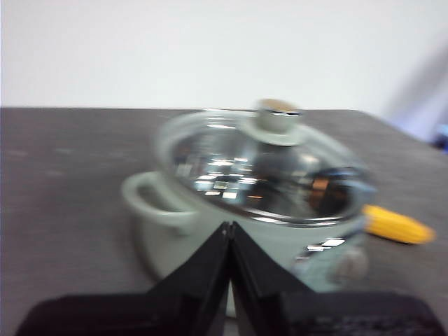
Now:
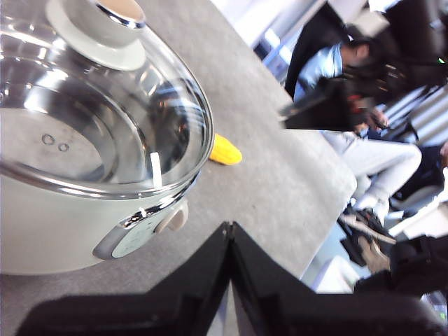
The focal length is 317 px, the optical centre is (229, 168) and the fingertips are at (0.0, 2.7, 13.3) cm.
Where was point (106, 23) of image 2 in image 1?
[274, 119]
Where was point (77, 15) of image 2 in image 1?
[260, 121]
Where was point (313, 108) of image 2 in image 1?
out of view
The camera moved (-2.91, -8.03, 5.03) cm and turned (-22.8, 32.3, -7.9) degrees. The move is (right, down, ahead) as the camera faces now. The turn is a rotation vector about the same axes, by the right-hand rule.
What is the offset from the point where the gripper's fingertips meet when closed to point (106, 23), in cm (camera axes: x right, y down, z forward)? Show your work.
Same point in image 1: (274, 119)
Lens distortion: small
Without the rotation = (274, 119) rotated by (22.8, -32.3, 7.9) degrees = (95, -47)
Disparity in y = -47 - 23 = -70 px
Pixels from centre = -47 - 168 = -215 px
Depth = (focal length · move down - pixels from centre · move ahead) / disparity = (317 · (-8.03) - (-215) · 5.03) / (-70) = (-2545.51 - (-1081.45)) / (-70) = -1464.06 / (-70) = 20.9 cm
Right of the camera = (x - centre x) · depth / focal length = (106 - 229) · 20.9 / 317 = -8.1 cm
Down from the camera = (y - centre y) · depth / focal length = (23 - 168) · 20.9 / 317 = -9.6 cm
From the fingertips = (right, down, depth) - fingertips = (-8.1, -9.6, 20.9) - (0.0, 2.7, 13.3) = (-8.1, -12.3, 7.6) cm
Would the fingertips close on that exact spot? no
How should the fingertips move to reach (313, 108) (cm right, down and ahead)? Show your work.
Same point in image 1: out of view, so can't triangulate
Depth by eye ≈ 36.1 cm
Right of the camera = (x - centre x) · depth / focal length = (313 - 229) · 36.1 / 317 = 9.6 cm
Down from the camera = (y - centre y) · depth / focal length = (108 - 168) · 36.1 / 317 = -6.8 cm
From the fingertips = (right, down, depth) - fingertips = (9.6, -6.8, 36.1) - (0.0, 2.7, 13.3) = (9.6, -9.5, 22.8) cm
Would the fingertips close on that exact spot? no
